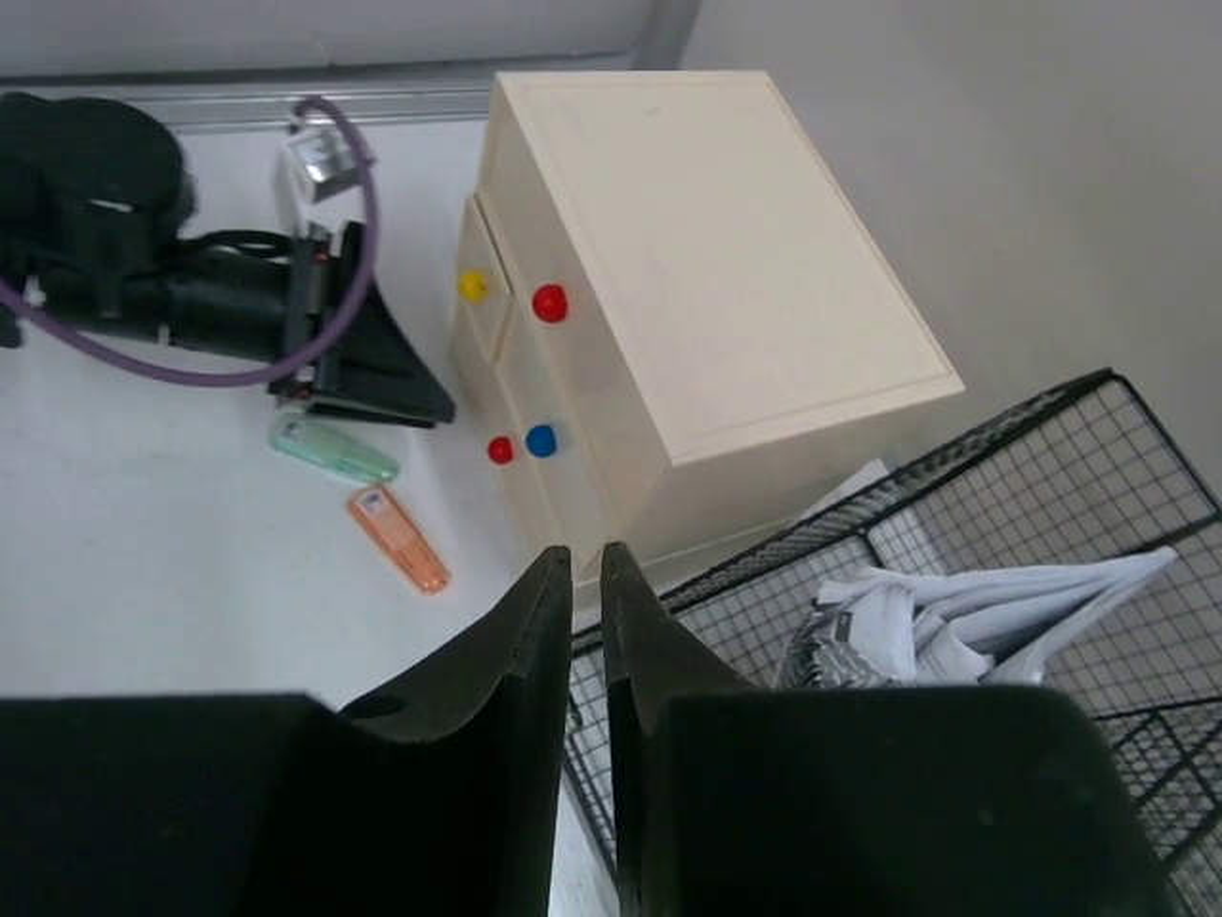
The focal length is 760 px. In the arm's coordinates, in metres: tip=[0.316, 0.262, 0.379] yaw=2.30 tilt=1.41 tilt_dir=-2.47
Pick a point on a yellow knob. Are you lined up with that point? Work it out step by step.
Yellow knob: at (472, 287)
Spot straight below the gripper: (420, 785)
Offset right in the picture ~ -0.013 m (measured parallel to the ground, though from here the point appears right of the landing spot)
Offset up in the picture ~ 0.265 m
Picture right, in the arm's axes = (cos(yaw), sin(yaw)) = (cos(2.30), sin(2.30)) = (-0.666, 0.746)
Picture up, in the arm's axes = (-sin(yaw), cos(yaw)) = (-0.746, -0.666)
Move = offset right * picture right + offset up * picture up = -0.013 * (-0.666, 0.746) + 0.265 * (-0.746, -0.666) = (-0.189, -0.186) m
Target = tip + move = (0.316, 0.262) + (-0.189, -0.186) = (0.127, 0.076) m
Length of the move = sqrt((-0.189)**2 + (-0.186)**2) = 0.265 m
Lined up (within 0.02 m)? 0.265 >= 0.02, so no
